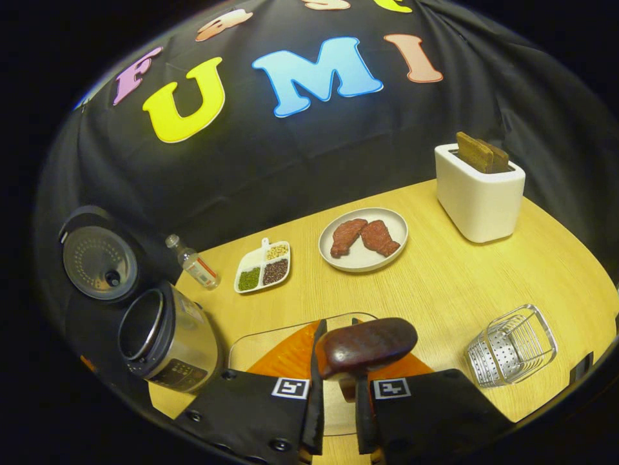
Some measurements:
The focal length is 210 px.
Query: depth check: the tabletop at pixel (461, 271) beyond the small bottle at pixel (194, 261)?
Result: No.
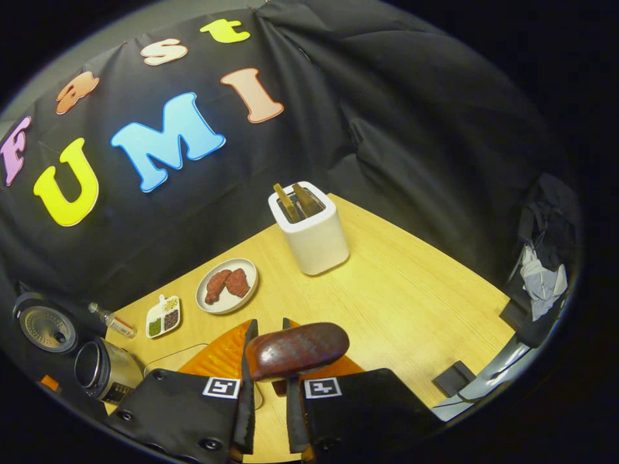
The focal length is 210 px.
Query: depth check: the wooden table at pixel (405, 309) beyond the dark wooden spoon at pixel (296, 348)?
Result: Yes.
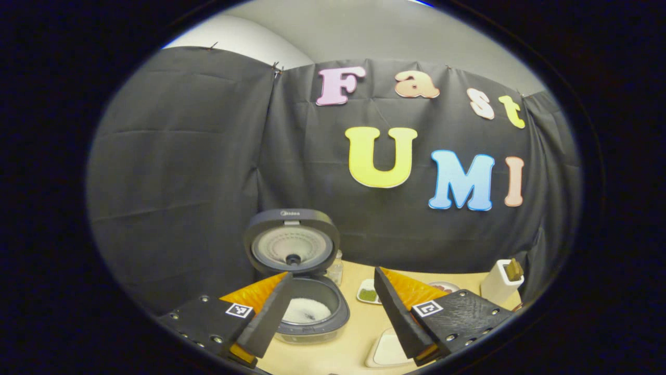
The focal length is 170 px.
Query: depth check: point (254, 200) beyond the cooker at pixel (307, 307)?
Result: Yes.
